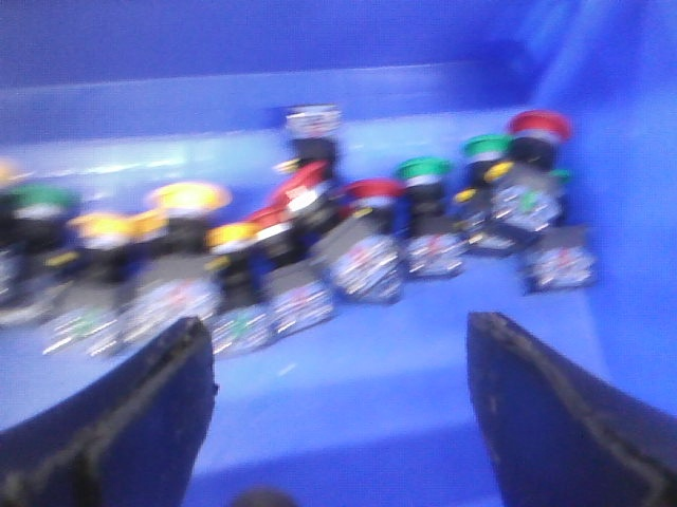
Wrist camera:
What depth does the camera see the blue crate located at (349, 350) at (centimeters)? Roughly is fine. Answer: 32 cm
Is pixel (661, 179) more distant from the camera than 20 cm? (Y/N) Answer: Y
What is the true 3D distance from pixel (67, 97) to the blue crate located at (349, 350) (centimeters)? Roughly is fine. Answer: 25 cm
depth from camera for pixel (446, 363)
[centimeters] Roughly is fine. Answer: 33 cm
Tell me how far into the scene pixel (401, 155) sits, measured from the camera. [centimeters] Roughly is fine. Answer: 37 cm
